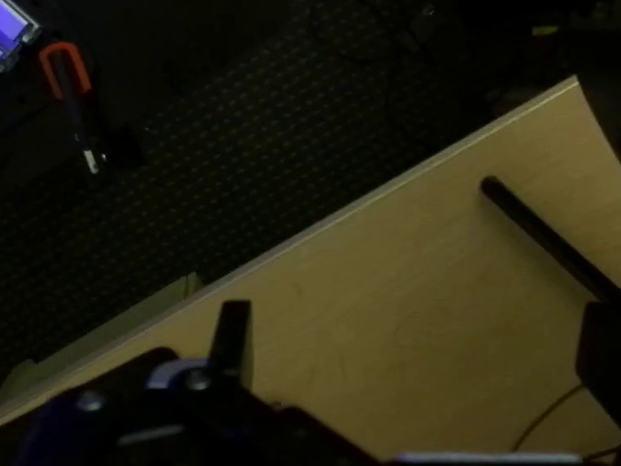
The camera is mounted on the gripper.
Operator: Depth of point (340,423) from the viewer? Use cm. Round it.
Robot: Its depth is about 56 centimeters.
Operator: How far do you reckon point (172,48) is from point (149,228)? Use cm. Round it.
Robot: Estimated: 85 centimeters.
Operator: how far point (183,177) from point (340,423)
Use cm. Round it.
Robot: I'd say 82 centimeters.
Operator: Depth reading at point (183,177)? Use cm. Round it.
Robot: Somewhere near 126 centimeters.
Operator: Pick the farther one: point (453,200) or point (18,371).
Robot: That would be point (18,371).
Operator: How far does point (340,311) lie from the point of view of this shot? Use cm. Round it.
Robot: I'd say 53 centimeters.
Operator: Between point (149,228) and point (172,48), which is nearer the lens?
Robot: Point (172,48), it seems.
